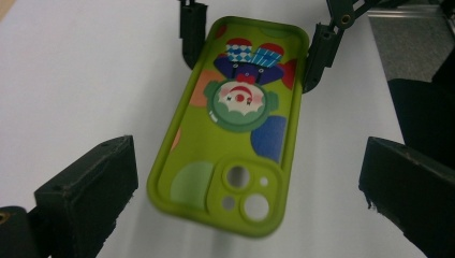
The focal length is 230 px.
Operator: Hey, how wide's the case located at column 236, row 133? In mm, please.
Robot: 77mm
